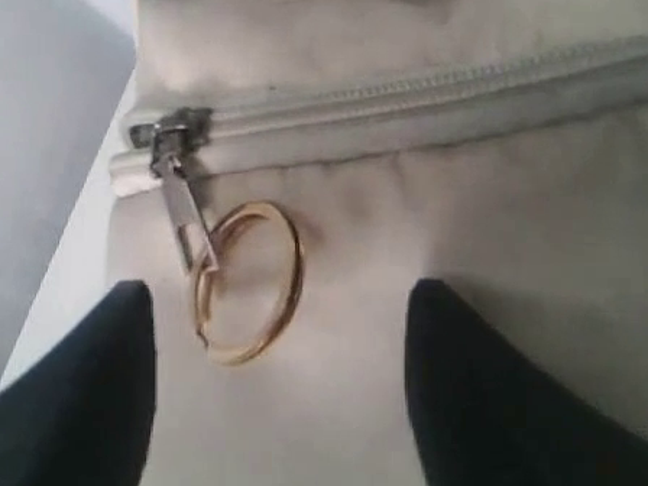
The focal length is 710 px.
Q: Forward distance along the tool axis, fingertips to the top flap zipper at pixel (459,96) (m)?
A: 0.016 m
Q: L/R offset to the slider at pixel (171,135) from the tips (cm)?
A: left: 2.2 cm
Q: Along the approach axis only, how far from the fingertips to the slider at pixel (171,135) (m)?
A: 0.035 m
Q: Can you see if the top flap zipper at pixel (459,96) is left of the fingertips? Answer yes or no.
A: no
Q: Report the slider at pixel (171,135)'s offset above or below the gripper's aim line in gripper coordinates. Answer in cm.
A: up: 2.2 cm
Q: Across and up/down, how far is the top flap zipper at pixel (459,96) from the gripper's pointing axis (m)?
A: right: 0.031 m / up: 0.036 m
